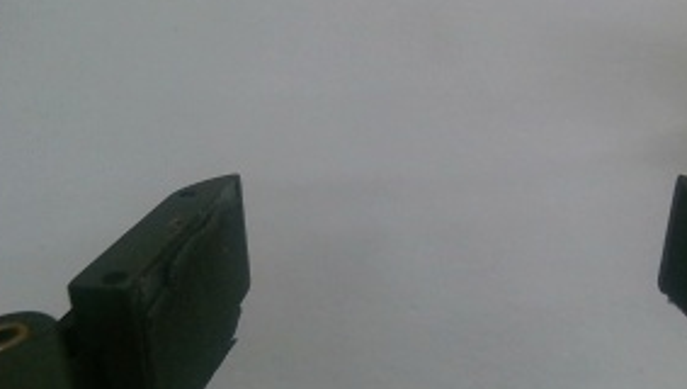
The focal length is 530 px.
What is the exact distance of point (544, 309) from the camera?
0.167 meters

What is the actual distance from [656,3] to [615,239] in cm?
19.3

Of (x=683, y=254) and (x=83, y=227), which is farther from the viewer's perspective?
(x=83, y=227)

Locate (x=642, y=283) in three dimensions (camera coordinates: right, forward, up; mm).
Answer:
(105, 175, -31)

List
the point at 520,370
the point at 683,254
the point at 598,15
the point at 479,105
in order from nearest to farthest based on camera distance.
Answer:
the point at 683,254 → the point at 520,370 → the point at 479,105 → the point at 598,15

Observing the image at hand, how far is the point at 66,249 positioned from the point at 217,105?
0.258ft

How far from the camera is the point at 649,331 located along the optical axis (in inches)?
6.41

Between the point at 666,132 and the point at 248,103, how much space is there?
18.6cm

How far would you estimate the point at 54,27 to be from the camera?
9.66 inches

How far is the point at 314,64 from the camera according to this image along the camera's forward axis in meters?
0.240

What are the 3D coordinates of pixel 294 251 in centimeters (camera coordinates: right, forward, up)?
(-1.5, 17.7, -1.9)

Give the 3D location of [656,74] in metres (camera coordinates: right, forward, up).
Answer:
(0.160, 0.253, 0.062)

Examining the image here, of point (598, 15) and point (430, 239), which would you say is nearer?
point (430, 239)

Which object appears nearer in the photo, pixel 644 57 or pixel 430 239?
pixel 430 239

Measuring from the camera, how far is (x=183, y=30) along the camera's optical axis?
9.85 inches

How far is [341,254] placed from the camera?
17.7 cm

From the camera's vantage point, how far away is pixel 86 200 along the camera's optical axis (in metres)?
0.187

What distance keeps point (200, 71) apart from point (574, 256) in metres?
0.170

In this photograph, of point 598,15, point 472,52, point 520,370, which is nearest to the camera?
point 520,370

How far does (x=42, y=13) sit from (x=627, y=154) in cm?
26.7

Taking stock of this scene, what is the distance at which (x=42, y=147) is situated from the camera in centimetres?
20.1

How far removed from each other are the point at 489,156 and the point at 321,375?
11.1 centimetres

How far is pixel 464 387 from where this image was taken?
149 mm
